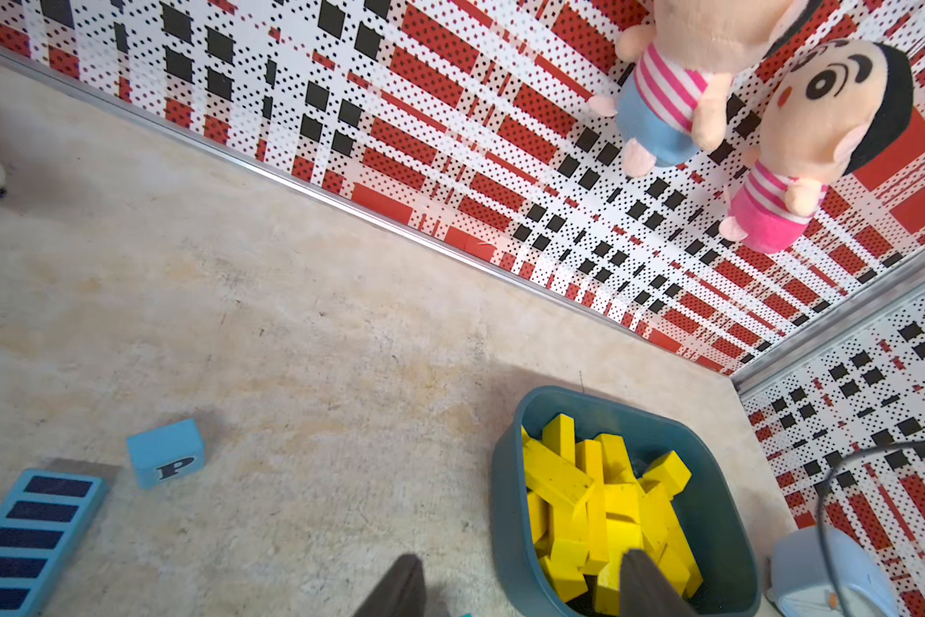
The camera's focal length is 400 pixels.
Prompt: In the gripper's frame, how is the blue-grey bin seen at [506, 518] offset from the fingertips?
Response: 0.9 centimeters left / 13.6 centimeters down / 13.3 centimeters forward

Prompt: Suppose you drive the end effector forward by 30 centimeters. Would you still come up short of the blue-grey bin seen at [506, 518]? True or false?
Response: false

